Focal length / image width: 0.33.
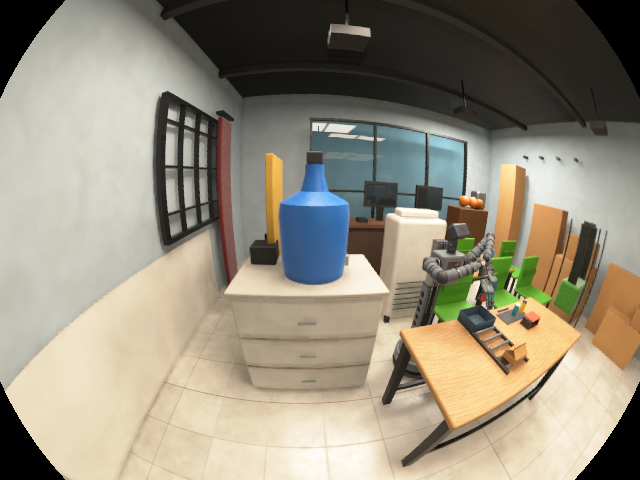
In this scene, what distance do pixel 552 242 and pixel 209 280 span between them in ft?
18.379

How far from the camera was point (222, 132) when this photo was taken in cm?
238.5

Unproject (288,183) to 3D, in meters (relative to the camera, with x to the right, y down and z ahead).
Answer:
(-0.613, -1.100, 3.974)

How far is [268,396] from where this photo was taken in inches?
52.97

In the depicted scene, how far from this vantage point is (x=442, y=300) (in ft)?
5.819

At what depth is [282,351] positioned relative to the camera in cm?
129.3

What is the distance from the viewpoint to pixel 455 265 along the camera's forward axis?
123.7cm

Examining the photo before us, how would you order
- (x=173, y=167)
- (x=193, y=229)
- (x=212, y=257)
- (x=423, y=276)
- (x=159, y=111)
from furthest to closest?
(x=212, y=257) → (x=423, y=276) → (x=193, y=229) → (x=173, y=167) → (x=159, y=111)

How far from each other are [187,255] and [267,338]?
1440 mm

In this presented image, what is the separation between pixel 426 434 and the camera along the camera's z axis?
3.013ft

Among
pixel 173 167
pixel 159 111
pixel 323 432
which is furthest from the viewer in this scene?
pixel 173 167

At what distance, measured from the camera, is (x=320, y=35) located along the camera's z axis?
1604 millimetres

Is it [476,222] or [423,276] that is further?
[476,222]

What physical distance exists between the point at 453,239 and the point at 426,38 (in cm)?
227.9

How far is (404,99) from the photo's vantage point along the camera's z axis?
3338 mm

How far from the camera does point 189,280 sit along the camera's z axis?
79.85 inches

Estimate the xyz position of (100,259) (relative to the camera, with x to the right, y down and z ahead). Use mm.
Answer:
(-1408, 125, 820)

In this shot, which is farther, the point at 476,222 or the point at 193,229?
the point at 476,222

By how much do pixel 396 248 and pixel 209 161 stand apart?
248.3 centimetres

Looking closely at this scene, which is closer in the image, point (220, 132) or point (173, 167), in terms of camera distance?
point (173, 167)

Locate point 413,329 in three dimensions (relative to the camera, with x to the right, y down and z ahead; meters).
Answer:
(0.564, 0.540, 1.108)

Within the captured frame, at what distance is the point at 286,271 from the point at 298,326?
36.0 centimetres

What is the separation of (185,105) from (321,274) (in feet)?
6.797
